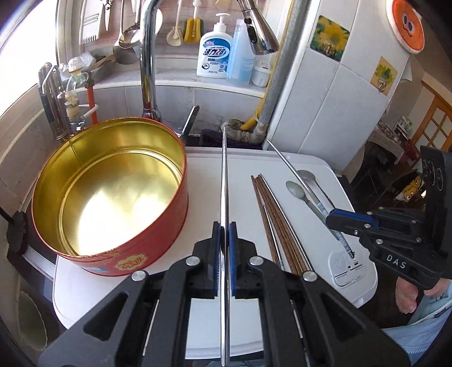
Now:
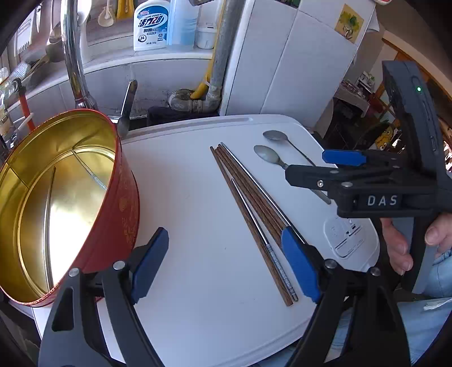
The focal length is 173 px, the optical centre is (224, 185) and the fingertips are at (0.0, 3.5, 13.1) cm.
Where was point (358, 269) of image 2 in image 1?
[352, 300]
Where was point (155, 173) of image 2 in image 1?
[203, 188]
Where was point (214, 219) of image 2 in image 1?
[244, 233]
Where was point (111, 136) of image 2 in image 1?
[174, 150]
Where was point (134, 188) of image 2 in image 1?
[186, 197]
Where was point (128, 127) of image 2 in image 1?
[185, 143]
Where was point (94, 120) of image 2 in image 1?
[161, 133]
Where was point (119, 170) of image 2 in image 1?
[185, 180]
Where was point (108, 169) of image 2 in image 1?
[163, 174]
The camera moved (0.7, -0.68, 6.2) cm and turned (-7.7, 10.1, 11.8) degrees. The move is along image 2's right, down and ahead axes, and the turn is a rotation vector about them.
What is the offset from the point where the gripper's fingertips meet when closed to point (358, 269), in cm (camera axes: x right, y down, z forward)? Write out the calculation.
Match in image 1: (352, 300)
Lens distortion: too large to triangulate
Depth ~ 18.7 cm
Right of the camera ~ 21.1 cm
Down from the camera ~ 13.2 cm
Offset = (right, down, depth) - fingertips = (21.1, 13.2, 18.7) - (0.0, 3.5, 13.1) = (21.1, 9.7, 5.6) cm
Between the fingers? no
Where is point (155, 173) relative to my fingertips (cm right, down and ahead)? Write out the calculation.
Match in image 1: (203, 188)
Lens distortion: too large to triangulate
Depth ~ 23.1 cm
Right of the camera ~ -9.8 cm
Down from the camera ~ -1.7 cm
Offset = (right, down, depth) - fingertips = (-9.8, -1.7, 23.1) - (0.0, 3.5, 13.1) = (-9.8, -5.2, 10.0) cm
Between the fingers? no
